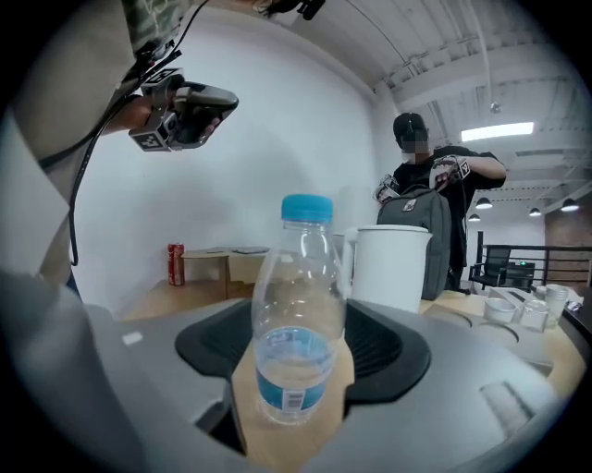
Can you tell how far the surface at (195, 133) is from the camera? Reply in plain English.
Somewhere near 191 millimeters.
Tell me the distance from the viewpoint to the surface at (362, 162). Reply in plain English.
Approximately 1001 millimeters.
does the surface at (337, 211) sit closer to the lens than the surface at (278, 123) does
No
